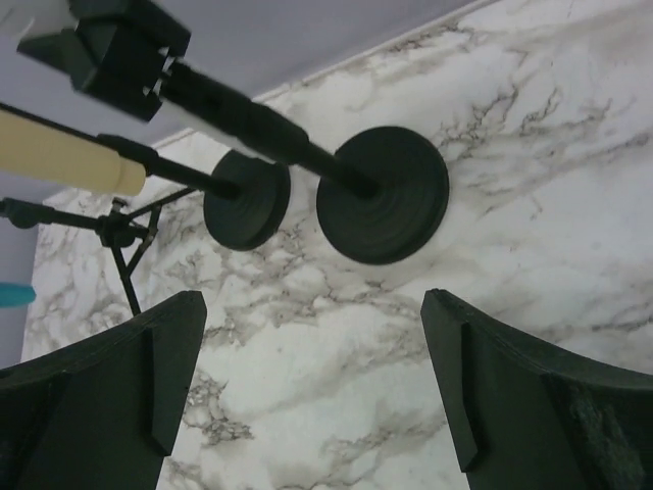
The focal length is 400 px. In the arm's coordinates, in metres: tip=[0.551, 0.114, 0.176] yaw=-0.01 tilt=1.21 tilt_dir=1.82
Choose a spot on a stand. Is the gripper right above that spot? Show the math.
Stand: at (116, 229)
Spot straight below the gripper: (450, 322)
Error right in the picture ≈ -0.330 m
Error up in the picture ≈ 0.112 m
Picture right, in the arm's axes = (cos(yaw), sin(yaw)) = (cos(-0.01), sin(-0.01)) = (1.000, -0.010)
Picture up, in the arm's axes = (-sin(yaw), cos(yaw)) = (0.010, 1.000)
Move = error right · picture right + error up · picture up = -0.330 · (1.000, -0.010) + 0.112 · (0.010, 1.000) = (-0.329, 0.115) m
New position = tip + move = (0.551, 0.114) + (-0.329, 0.115) = (0.222, 0.229) m
Distance to move = √((-0.329)² + 0.115²) = 0.349 m
Lined up (within 0.02 m)? 0.349 ≥ 0.02, so no
